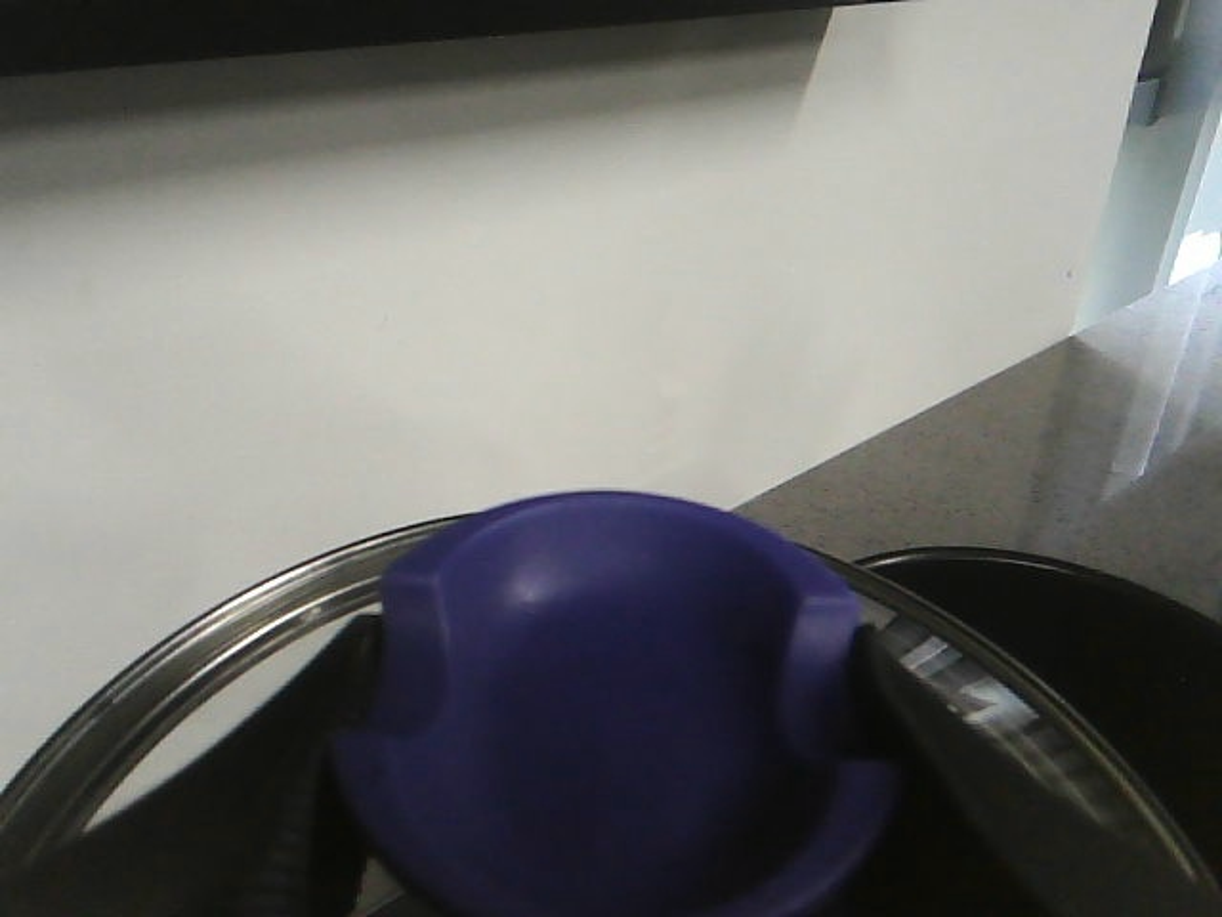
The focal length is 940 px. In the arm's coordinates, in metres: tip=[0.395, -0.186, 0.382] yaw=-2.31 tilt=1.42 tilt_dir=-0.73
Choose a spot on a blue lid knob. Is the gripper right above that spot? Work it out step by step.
Blue lid knob: pixel (611, 698)
Spot straight below the gripper: (609, 688)
Gap right in the image ~ 0.000 m
Gap up in the image ~ -0.006 m
Image right, in the arm's axes = (cos(yaw), sin(yaw)) = (cos(-2.31), sin(-2.31)) = (-0.674, -0.739)
Image up, in the arm's axes = (-sin(yaw), cos(yaw)) = (0.739, -0.674)
Move = gap right * image right + gap up * image up = 0.000 * (-0.674, -0.739) + (-0.006) * (0.739, -0.674) = (-0.004, 0.004) m
New position = tip + move = (0.395, -0.186) + (-0.004, 0.004) = (0.391, -0.182) m
Length of the move = sqrt((-0.004)**2 + 0.004**2) = 0.006 m
Lined up (within 0.02 m)? 0.006 < 0.02, so yes
